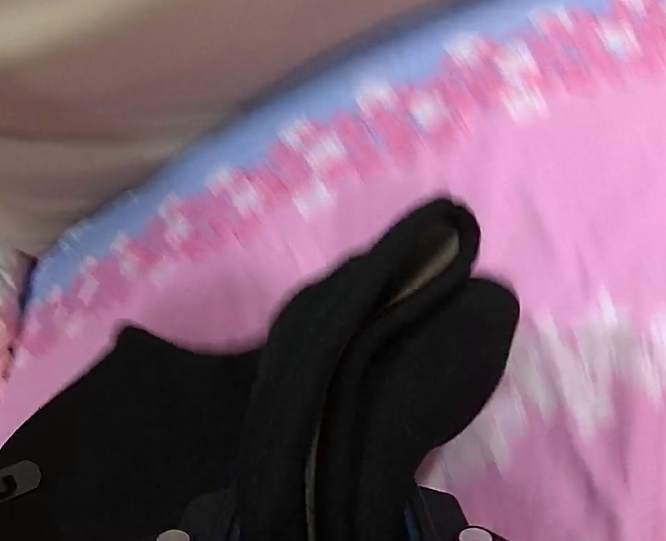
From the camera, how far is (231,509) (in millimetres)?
84

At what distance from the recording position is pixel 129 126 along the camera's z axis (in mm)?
463

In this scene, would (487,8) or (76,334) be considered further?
(76,334)

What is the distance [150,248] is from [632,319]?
50.2cm

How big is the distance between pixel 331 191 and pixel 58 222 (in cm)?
54.3

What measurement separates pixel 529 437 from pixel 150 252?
0.465 metres

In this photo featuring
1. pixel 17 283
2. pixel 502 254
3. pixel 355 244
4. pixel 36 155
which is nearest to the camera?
pixel 502 254

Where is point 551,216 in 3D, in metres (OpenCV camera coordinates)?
(0.132, -0.037, 0.244)

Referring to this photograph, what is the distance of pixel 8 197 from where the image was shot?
0.550 metres

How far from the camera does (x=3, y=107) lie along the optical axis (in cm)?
38.0

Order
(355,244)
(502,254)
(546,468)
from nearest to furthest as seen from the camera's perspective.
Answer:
(546,468) < (502,254) < (355,244)

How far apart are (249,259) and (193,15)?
9.17 inches

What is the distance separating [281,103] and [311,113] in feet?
0.149

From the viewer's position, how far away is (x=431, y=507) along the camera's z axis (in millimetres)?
85

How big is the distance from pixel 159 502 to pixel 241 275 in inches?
8.01

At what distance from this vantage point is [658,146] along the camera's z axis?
0.223 metres

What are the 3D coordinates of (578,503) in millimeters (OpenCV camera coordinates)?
(114, 100, 157)

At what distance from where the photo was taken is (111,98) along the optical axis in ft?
1.349

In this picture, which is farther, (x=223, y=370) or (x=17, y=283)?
(x=17, y=283)

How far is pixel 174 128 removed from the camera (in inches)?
18.89

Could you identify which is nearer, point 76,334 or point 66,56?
point 66,56

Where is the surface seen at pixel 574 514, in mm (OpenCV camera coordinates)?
(112, 105, 155)

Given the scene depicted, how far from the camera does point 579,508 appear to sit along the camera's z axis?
15.5 cm
